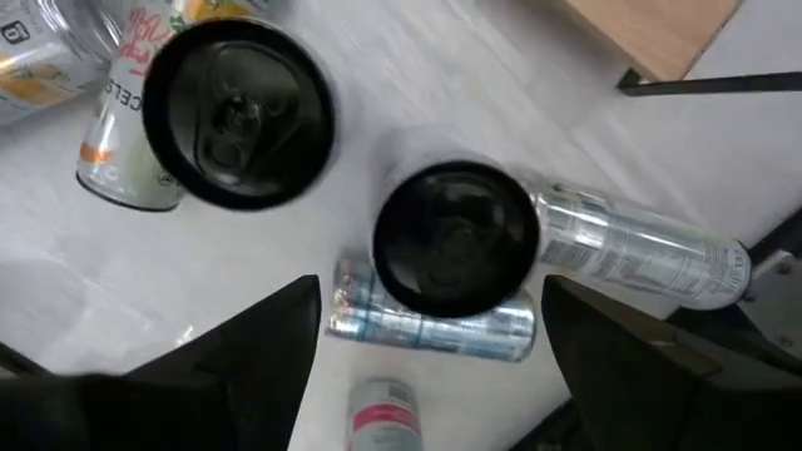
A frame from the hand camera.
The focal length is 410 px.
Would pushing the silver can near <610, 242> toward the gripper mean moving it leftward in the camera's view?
yes
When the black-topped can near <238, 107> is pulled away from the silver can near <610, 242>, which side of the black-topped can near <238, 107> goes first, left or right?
left
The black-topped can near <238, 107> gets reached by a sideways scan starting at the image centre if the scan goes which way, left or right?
left
